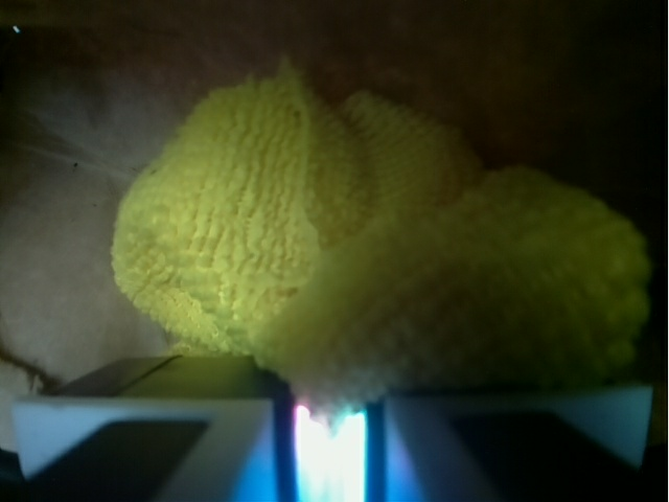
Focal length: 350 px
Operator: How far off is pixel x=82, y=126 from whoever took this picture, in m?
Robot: 0.08
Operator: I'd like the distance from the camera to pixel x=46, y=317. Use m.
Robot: 0.07
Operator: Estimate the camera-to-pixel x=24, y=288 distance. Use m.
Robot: 0.07
